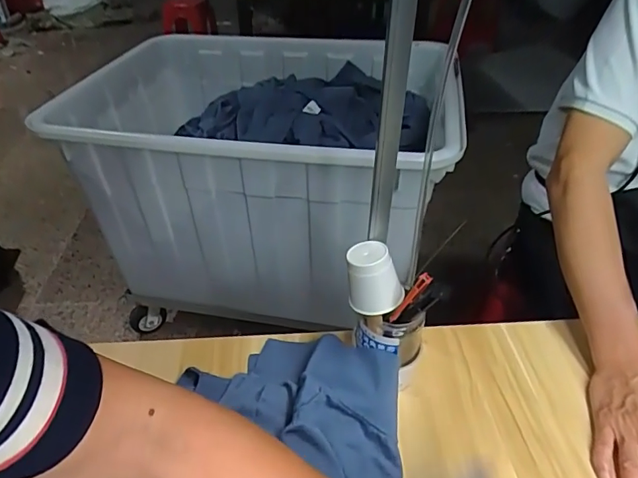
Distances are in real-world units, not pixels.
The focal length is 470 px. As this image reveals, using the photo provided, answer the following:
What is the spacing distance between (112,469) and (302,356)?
31.4 cm

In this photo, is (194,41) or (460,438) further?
(194,41)

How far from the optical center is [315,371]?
0.527 meters

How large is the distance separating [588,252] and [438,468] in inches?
13.10

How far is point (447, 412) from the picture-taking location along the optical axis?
1.832ft

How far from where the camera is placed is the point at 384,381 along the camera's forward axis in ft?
1.665

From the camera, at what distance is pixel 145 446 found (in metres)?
0.281

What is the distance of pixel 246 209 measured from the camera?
1.081m

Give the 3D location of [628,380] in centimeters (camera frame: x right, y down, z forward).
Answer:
(34.5, 15.9, 55.2)

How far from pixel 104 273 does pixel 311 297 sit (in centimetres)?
92.1

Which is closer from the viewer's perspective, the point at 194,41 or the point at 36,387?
the point at 36,387

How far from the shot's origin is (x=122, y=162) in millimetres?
1019

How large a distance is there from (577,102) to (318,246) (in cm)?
62.8

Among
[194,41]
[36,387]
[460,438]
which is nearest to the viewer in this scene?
[36,387]

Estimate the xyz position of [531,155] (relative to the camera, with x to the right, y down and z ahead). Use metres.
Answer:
(0.409, -0.162, 0.944)

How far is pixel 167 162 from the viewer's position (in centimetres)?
98.2

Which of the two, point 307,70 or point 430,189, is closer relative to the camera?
point 430,189

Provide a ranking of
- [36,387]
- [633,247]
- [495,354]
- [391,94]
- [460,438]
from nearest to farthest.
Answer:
1. [36,387]
2. [391,94]
3. [460,438]
4. [495,354]
5. [633,247]

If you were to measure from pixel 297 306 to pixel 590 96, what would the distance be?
862 millimetres

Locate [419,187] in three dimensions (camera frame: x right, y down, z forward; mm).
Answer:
(195, -102, 942)

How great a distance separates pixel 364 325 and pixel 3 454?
14.46 inches

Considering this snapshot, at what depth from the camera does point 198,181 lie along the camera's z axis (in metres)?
1.016

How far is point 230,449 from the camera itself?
29.3 centimetres
